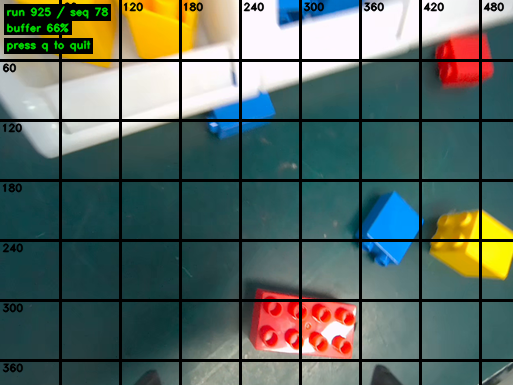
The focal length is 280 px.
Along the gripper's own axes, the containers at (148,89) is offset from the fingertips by 5.7 cm left, 7.7 cm up and 8.9 cm forward.
